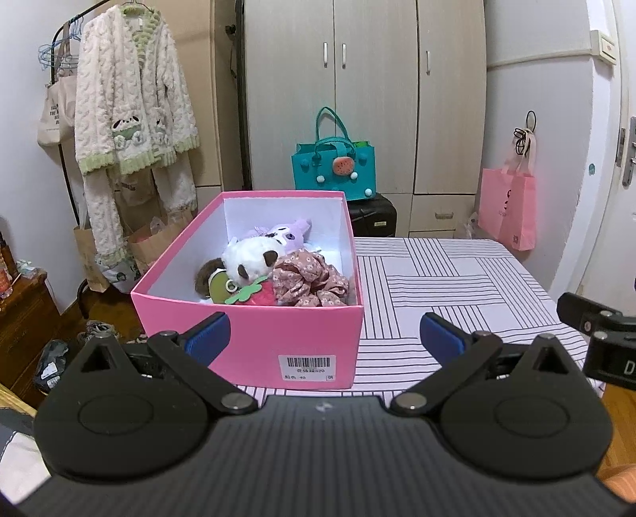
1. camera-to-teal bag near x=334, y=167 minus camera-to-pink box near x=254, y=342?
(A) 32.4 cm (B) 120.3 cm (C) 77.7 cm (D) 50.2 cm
(C)
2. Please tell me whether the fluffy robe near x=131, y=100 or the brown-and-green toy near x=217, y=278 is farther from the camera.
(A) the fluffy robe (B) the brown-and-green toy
(A)
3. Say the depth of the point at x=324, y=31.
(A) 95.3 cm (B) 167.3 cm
(A)
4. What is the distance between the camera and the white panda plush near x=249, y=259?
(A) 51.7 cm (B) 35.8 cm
(B)
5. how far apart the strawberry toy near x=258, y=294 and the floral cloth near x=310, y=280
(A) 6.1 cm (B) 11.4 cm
(A)
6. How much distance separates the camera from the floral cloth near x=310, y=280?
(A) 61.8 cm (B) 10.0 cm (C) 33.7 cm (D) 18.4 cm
(C)
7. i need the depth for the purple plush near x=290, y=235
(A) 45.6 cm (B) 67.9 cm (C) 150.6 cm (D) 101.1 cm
(A)
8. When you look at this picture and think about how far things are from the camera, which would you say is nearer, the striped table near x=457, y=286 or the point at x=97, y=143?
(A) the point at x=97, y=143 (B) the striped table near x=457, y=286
(B)
